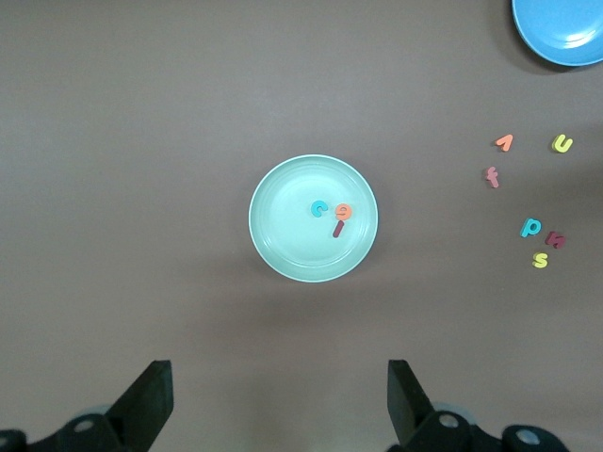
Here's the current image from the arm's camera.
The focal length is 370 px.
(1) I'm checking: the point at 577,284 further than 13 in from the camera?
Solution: yes
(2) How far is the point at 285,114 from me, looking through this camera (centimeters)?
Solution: 55.6 cm
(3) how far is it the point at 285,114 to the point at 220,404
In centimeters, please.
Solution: 50.2 cm
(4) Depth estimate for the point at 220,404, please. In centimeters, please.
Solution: 63.6 cm
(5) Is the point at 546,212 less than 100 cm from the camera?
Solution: yes
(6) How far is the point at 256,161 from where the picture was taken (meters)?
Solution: 0.567 m
